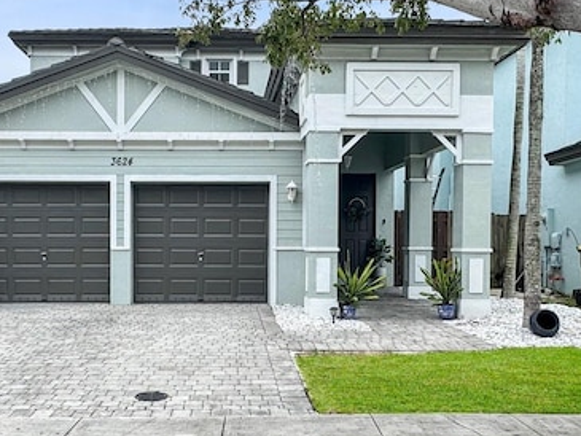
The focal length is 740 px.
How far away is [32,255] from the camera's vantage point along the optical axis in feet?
47.6

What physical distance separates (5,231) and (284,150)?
5699 mm

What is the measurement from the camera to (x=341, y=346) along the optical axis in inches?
391

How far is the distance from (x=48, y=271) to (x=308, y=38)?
378 inches

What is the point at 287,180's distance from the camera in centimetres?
1456

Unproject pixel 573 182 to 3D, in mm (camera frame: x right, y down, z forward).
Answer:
(6491, -801, 17144)

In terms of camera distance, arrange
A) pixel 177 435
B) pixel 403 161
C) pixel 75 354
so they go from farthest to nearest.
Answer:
pixel 403 161
pixel 75 354
pixel 177 435

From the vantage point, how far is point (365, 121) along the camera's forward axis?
12844 mm

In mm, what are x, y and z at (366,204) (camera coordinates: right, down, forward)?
(1833, -309, 17852)

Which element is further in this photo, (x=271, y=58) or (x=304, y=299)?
(x=304, y=299)

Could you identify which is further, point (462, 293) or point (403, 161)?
point (403, 161)

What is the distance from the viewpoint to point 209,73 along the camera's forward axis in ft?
67.5

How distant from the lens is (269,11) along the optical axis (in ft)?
22.4

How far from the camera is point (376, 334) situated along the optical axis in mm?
10926

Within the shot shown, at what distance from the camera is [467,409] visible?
6.44 m

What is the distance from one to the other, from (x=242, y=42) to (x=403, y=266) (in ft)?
25.3

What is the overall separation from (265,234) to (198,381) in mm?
7143

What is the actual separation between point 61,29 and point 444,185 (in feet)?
37.8

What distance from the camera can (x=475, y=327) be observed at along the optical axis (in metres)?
11.7

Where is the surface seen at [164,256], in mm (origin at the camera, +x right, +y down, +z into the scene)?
(-2495, 780, 14601)

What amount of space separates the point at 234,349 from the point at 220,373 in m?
1.51

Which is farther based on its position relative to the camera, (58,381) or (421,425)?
(58,381)

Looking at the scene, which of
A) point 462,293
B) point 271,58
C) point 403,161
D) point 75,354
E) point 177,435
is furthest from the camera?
point 403,161
